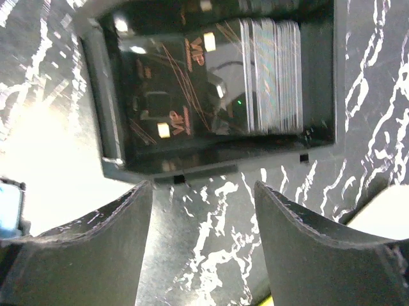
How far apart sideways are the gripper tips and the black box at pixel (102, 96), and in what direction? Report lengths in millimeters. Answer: Left: 74 mm.
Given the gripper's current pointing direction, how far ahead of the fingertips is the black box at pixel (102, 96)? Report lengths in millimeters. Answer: About 69 mm.
